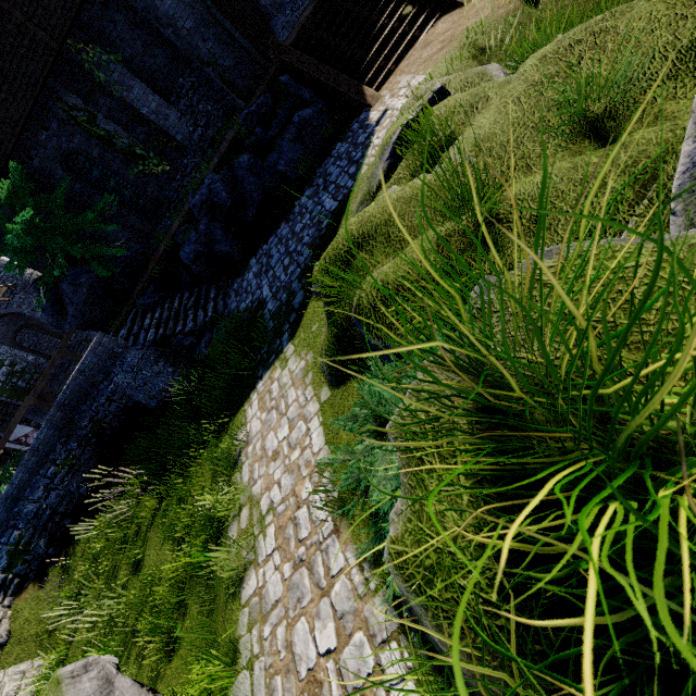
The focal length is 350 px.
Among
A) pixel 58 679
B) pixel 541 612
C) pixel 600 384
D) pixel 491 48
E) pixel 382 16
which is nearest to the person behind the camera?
pixel 600 384

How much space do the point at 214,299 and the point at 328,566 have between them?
394 inches

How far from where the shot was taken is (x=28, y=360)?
26.9 metres

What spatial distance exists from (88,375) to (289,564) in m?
10.4

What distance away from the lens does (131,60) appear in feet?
46.3

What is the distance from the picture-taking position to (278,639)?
3615mm

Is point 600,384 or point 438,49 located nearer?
point 600,384

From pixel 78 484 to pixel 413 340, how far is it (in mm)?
14049

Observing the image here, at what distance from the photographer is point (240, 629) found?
13.5 feet

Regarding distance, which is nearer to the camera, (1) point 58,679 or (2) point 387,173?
(1) point 58,679

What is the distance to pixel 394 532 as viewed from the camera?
1.33 meters

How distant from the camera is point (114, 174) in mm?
15750

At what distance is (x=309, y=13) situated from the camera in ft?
35.9

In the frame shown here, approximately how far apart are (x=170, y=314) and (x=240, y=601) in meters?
9.80

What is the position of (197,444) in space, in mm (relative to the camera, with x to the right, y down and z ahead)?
(-3571, 2282, 8250)

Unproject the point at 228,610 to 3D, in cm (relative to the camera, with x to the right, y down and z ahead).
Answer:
(-152, 336, 445)

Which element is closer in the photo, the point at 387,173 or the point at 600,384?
the point at 600,384

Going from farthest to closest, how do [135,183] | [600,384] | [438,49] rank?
1. [135,183]
2. [438,49]
3. [600,384]

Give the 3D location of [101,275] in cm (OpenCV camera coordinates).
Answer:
(-1024, -301, 1447)

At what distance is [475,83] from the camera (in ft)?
19.4

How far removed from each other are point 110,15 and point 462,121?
53.7 feet

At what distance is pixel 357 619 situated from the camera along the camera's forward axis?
3.06 metres

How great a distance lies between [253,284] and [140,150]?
1076cm
